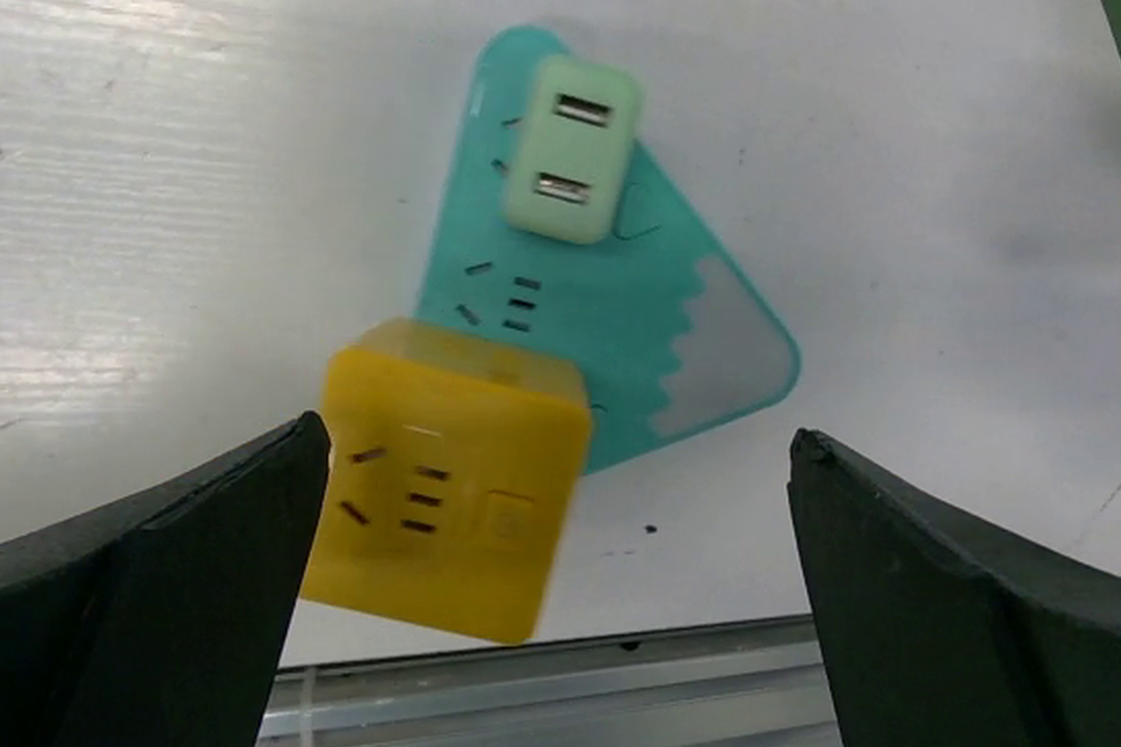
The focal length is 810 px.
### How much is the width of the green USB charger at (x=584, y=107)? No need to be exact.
25 mm

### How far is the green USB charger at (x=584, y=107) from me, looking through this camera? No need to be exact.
182 mm

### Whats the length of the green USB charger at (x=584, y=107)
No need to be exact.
39 mm

